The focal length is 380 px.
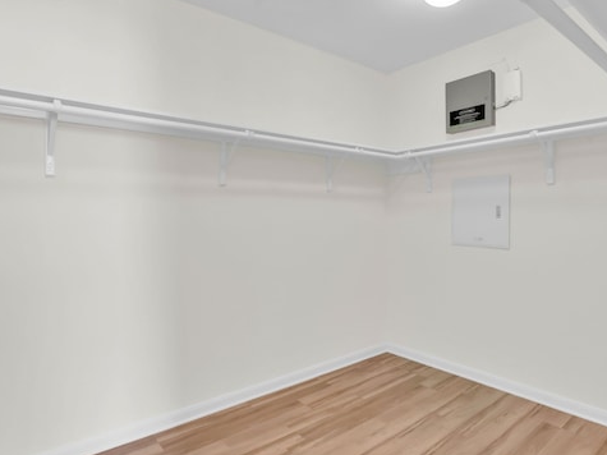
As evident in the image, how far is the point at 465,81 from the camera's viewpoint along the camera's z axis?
9.27ft

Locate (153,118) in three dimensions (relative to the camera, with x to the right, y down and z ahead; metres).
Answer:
(-0.76, -0.56, 1.86)

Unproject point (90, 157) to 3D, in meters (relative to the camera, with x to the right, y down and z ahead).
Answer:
(-1.06, -0.35, 1.80)

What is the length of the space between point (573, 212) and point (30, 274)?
9.72ft

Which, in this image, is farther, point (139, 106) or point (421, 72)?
point (421, 72)

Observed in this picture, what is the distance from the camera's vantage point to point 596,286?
2342mm

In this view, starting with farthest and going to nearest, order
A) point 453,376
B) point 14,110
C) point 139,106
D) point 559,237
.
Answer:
point 453,376, point 559,237, point 139,106, point 14,110

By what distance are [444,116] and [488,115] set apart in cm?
35

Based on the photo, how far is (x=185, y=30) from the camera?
2119mm

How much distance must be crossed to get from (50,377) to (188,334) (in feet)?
2.27

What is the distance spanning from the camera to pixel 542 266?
2537 millimetres

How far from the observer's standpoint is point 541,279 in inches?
100.0

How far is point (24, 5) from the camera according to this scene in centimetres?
161

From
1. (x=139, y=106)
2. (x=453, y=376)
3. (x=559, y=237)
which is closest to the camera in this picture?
(x=139, y=106)

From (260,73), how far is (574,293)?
2358 millimetres

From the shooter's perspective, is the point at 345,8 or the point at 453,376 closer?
the point at 345,8

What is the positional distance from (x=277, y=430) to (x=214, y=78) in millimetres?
2059

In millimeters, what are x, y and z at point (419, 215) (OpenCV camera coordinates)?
(928, -102, 3178)

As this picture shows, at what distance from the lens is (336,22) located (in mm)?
2433

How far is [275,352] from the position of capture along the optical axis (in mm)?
2577

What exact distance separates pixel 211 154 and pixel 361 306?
1.75 m

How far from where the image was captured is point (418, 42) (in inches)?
109

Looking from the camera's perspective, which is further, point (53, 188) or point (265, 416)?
point (265, 416)
